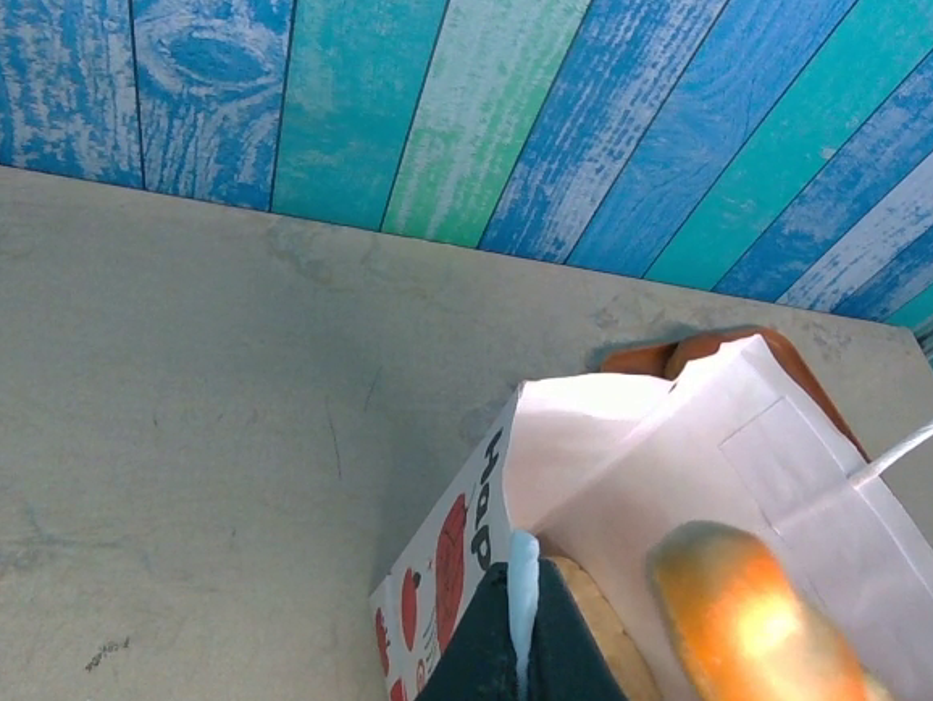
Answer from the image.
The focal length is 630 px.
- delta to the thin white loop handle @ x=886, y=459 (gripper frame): 12.6cm to the right, 5.1cm down, 11.0cm forward
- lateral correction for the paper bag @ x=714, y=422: right
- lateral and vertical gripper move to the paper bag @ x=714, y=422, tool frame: 7.8cm to the right, 6.0cm down
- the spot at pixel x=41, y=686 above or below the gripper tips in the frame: below
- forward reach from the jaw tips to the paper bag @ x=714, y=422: 15.0cm
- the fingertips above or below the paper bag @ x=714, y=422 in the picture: below
